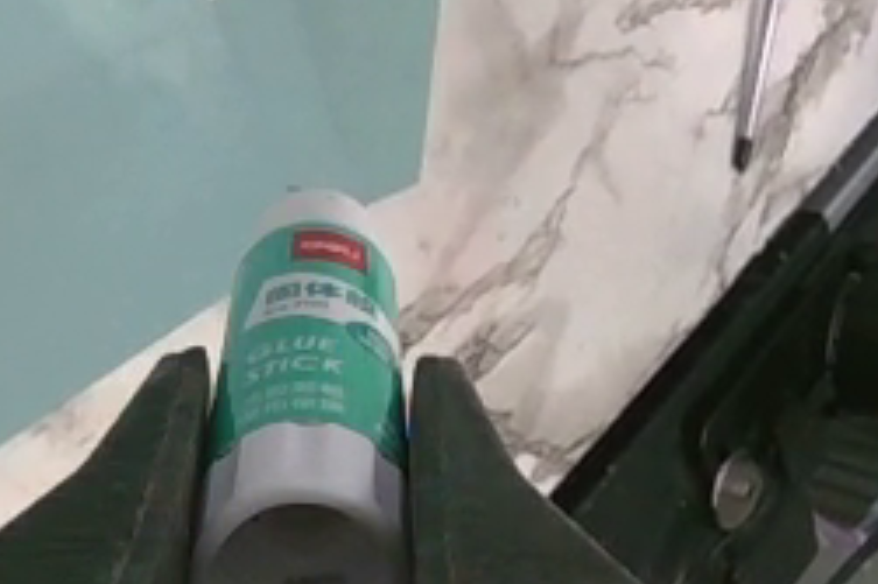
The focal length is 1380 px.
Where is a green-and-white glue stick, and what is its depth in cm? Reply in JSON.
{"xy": [306, 540], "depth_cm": 9.3}
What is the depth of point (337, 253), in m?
0.15
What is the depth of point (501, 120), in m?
0.38
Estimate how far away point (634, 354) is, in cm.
44.6
